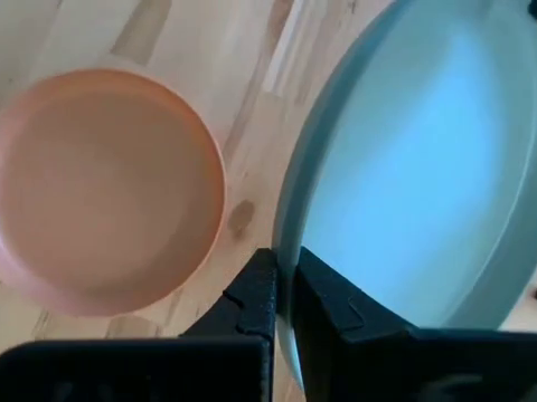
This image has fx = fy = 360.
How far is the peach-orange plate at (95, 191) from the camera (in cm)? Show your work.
Physical size ≈ 18.6 cm
Edges: (95, 70), (95, 315)
Apparent size = 315 - 70 = 245 px
Depth = focal length · physical size / apparent size = 360 · 18.6 / 245 = 27.3 cm
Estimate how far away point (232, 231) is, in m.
0.297
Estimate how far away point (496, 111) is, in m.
0.157
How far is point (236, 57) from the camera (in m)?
0.307
